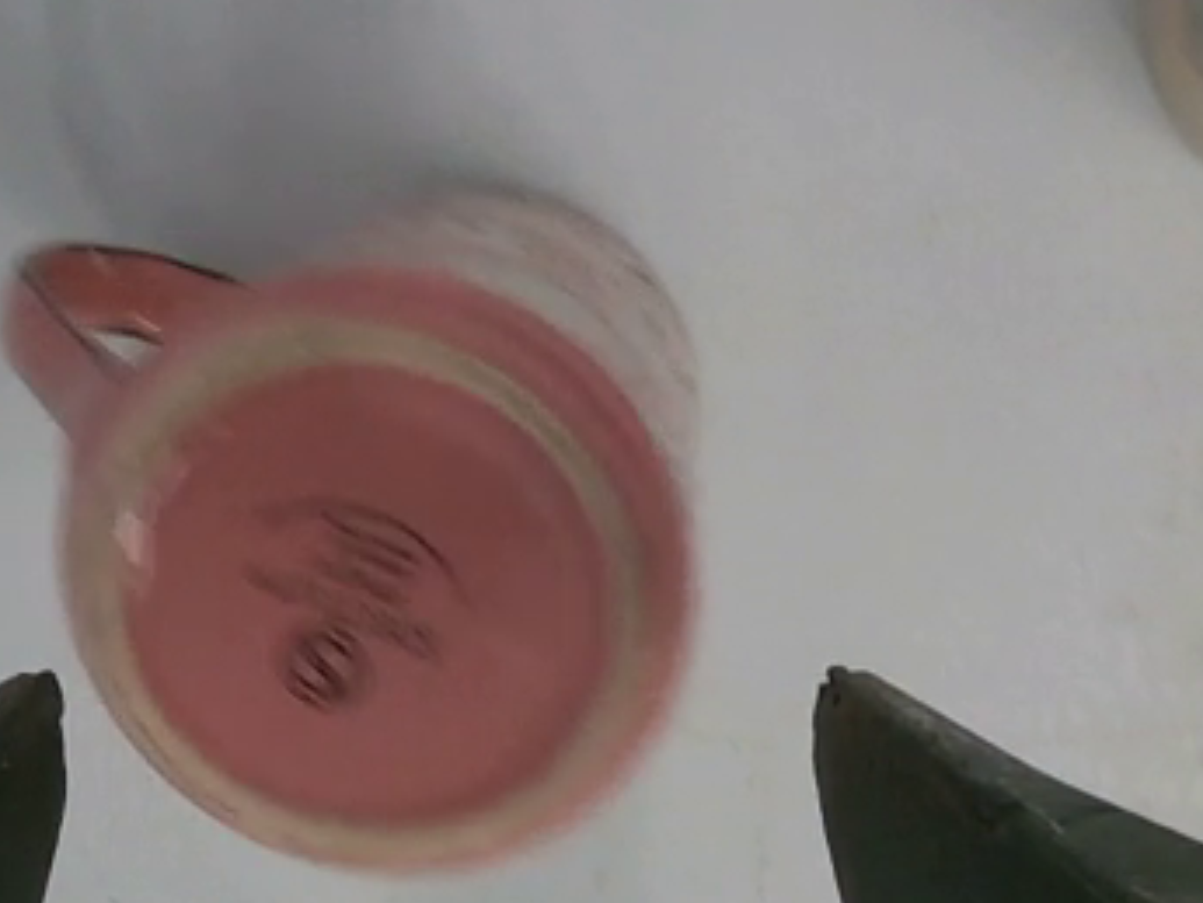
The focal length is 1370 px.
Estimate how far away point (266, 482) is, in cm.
17.0
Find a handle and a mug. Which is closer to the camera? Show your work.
Handle: pixel (74, 298), depth ≈ 23.9 cm
Mug: pixel (378, 531), depth ≈ 16.9 cm
Depths: 16.9 < 23.9
Answer: mug
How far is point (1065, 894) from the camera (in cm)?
8.9
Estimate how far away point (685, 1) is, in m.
0.25
